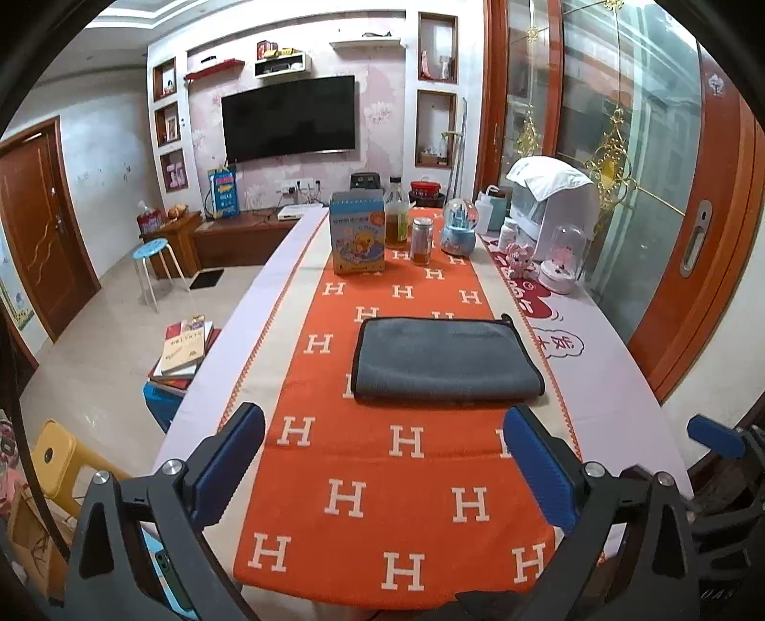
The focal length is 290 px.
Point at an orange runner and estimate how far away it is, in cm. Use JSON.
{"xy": [382, 477], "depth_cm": 32.9}
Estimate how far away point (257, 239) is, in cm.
210.1
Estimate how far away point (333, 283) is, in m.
0.667
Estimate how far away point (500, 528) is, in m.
0.267
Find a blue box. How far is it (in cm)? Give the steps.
Position in the image: (357, 238)
Opposite edges: (330, 232), (384, 229)
Size in pixels = sqrt((384 - 330)^2 + (232 - 229)^2) = 54 px
Physical size ≈ 12.2 cm
Depth = focal length * physical size / size in pixels = 290 * 12.2 / 54 = 65.5 cm
